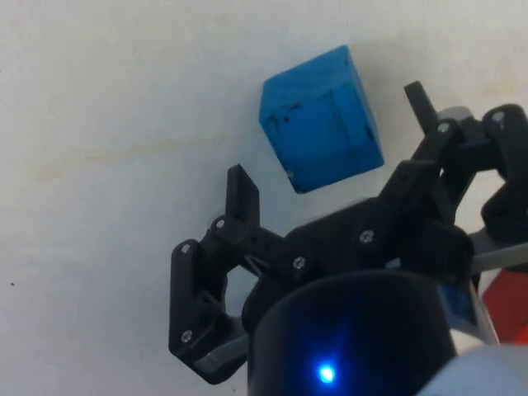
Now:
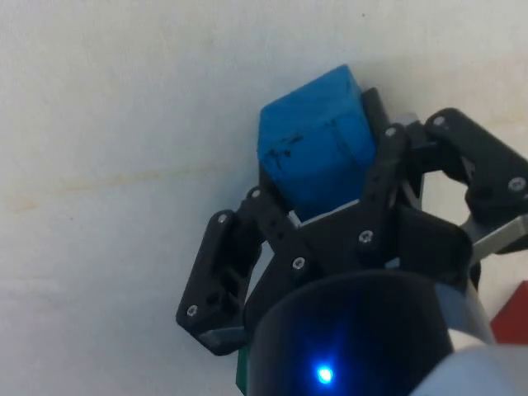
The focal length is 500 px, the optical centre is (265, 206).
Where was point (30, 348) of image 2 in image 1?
[46, 317]
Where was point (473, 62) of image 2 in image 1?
[467, 37]
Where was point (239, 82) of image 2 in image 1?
[250, 56]
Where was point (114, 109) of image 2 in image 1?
[133, 81]
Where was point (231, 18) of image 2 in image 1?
out of view
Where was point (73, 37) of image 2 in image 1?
[98, 12]
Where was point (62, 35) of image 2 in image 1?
[87, 10]
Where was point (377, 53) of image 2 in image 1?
[378, 28]
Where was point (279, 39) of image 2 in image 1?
[288, 14]
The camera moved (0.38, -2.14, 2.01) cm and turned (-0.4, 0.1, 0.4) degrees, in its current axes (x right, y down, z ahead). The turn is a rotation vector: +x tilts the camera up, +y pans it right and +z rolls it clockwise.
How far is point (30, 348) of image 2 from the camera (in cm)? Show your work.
Match in image 1: (46, 317)
Lens distortion: small
Without the rotation = (46, 317) rotated by (0.4, -0.1, -0.4) degrees = (46, 315)
Disparity in y = 315 − 348 = -33 px
Pixels from centre = 315 − 206 = 109 px
Depth = (focal length × move down − pixels from centre × move ahead) ÷ disparity = (500 × (-2.14) − 109 × 2.01) ÷ (-33) = (-1070 − 219.09) ÷ (-33) = -1289.09 ÷ (-33) = 39.1 cm
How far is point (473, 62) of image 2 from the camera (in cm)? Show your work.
Match in image 1: (467, 37)
Lens distortion: small
Without the rotation = (467, 37) rotated by (0.4, -0.1, -0.4) degrees = (465, 32)
Disparity in y = 32 − 62 = -30 px
Pixels from centre = 32 − 206 = -174 px
Depth = (focal length × move down − pixels from centre × move ahead) ÷ disparity = (500 × (-2.14) − (-174) × 2.01) ÷ (-30) = (-1070 − (-349.74)) ÷ (-30) = -720.26 ÷ (-30) = 24.0 cm
